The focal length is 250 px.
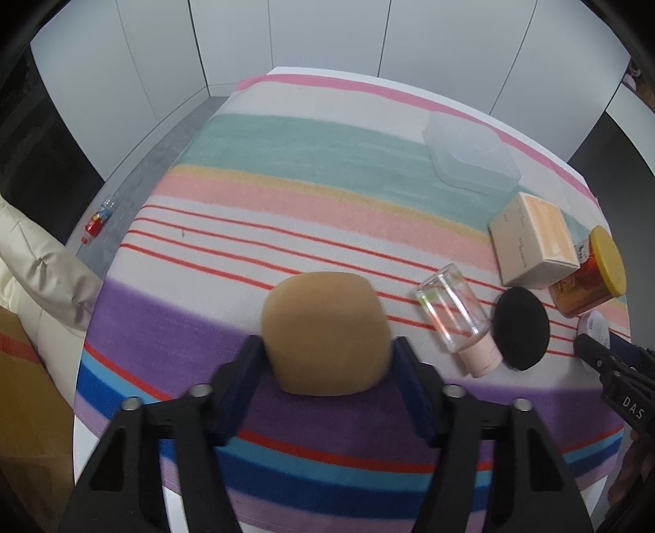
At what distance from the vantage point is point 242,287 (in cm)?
13.6

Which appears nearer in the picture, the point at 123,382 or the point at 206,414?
the point at 206,414

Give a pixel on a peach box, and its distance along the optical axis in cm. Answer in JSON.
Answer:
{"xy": [532, 244], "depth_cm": 11.4}

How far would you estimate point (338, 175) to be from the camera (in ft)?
0.561

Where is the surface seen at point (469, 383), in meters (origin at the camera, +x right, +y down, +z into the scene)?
(0.083, 0.062, 0.118)

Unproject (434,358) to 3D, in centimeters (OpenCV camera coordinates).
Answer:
(5.9, 4.5, 12.4)

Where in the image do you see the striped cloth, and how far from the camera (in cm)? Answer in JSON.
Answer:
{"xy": [287, 172], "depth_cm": 17.0}

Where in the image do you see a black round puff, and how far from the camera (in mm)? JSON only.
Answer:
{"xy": [521, 328], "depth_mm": 121}

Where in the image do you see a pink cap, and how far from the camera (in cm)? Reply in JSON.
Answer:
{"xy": [481, 356], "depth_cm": 10.5}

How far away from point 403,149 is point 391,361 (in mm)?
171

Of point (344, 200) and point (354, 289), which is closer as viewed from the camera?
point (354, 289)

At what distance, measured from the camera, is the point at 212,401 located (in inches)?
2.75

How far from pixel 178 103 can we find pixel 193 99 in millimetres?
111

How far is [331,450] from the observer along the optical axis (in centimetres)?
10.5

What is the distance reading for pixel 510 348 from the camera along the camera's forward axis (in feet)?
0.389

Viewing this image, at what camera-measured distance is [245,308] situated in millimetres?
131

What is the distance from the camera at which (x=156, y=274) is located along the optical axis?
13.6 centimetres

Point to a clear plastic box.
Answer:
[471, 158]

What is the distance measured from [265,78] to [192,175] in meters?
0.195

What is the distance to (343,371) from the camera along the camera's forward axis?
107mm

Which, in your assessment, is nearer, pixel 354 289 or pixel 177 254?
pixel 354 289

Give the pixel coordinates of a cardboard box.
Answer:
(25, 431)

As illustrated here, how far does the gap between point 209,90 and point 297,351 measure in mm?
1510
